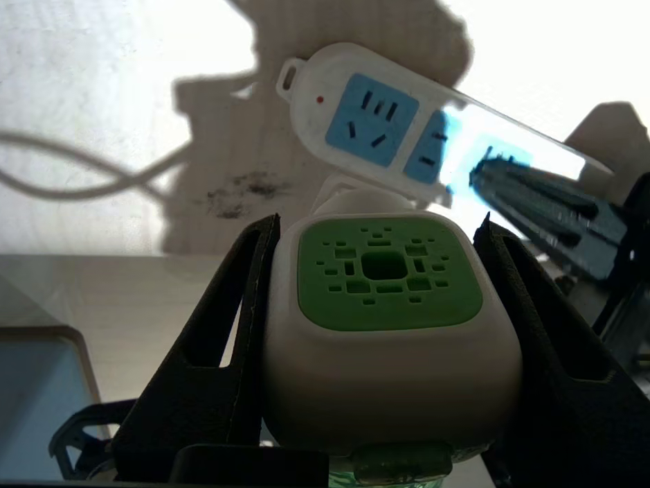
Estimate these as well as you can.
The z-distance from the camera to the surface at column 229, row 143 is 0.220 metres.
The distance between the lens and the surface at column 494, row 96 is 0.214 metres.
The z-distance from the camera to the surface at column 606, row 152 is 0.238 metres.
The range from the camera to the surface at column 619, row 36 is 0.205 metres.
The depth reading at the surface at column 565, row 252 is 0.201 metres.
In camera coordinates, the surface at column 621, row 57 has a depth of 0.210 metres.
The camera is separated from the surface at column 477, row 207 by 0.235 metres.
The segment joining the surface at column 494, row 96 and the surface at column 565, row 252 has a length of 0.082 metres.
